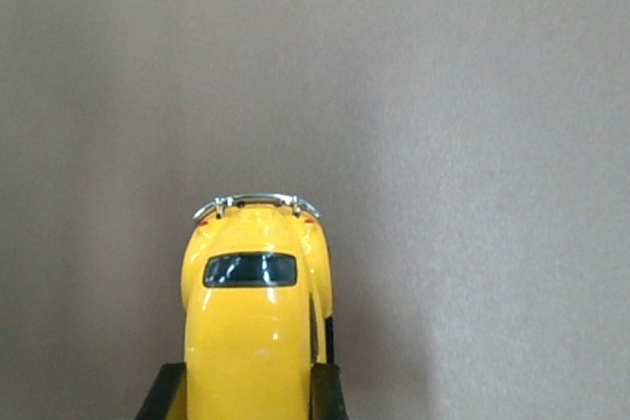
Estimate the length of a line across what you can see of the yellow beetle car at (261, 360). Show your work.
Actual size ~ 4.1 cm
Opposite edges: (185, 360), (330, 361)
Size in the image = sqrt((330 - 185)**2 + (361 - 360)**2) = 145 px
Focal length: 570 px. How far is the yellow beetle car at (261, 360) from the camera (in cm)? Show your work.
Distance = focal length * actual size / size in the image = 570 * 4.1 / 145 = 16.1 cm
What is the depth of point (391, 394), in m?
0.176
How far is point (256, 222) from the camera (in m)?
0.154
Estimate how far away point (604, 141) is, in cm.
17.7
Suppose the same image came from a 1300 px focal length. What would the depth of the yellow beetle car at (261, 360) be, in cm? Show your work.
Distance = focal length * actual size / size in the image = 1300 * 4.1 / 145 = 36.8 cm
